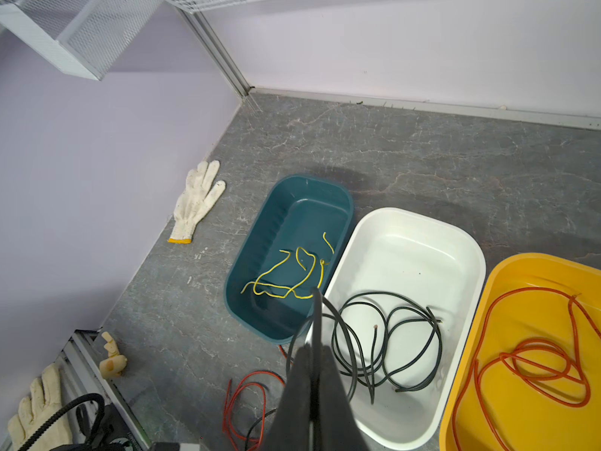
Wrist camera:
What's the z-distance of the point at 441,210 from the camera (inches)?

I'd estimate 15.2 inches.

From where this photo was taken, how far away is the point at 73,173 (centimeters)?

It's 52.6 centimeters away.

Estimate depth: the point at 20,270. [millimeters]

512 millimeters, roughly.

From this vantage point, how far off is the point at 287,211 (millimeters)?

Depth: 496 millimeters.

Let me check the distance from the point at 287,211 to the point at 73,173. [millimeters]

The distance is about 437 millimeters.

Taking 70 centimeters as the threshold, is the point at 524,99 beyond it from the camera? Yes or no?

no

